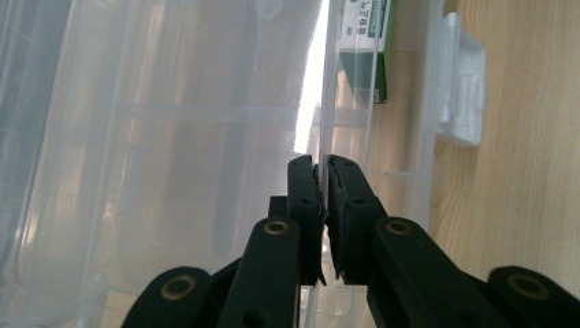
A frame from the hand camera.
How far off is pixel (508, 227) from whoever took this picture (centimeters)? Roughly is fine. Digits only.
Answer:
22
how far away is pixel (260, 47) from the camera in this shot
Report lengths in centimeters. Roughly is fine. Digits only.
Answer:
21
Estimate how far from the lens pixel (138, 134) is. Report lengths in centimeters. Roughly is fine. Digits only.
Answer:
23
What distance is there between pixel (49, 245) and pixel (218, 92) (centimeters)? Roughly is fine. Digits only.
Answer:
20
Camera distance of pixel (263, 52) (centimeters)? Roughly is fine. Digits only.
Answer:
21
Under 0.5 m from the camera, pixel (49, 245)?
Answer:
Yep
